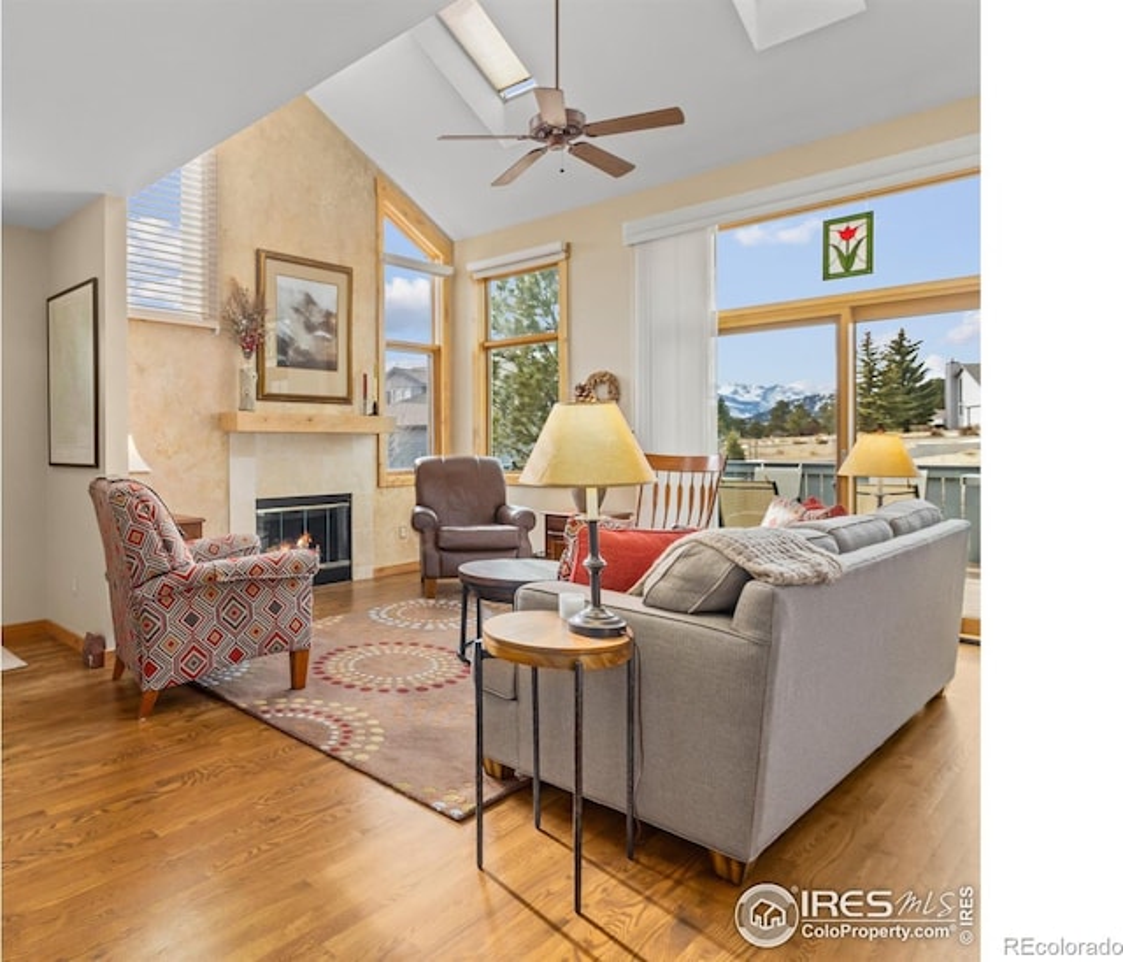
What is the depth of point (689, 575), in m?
1.944
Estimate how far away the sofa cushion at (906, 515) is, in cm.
289.7
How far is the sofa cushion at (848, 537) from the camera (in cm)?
243.7
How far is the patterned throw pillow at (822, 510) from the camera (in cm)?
304.7
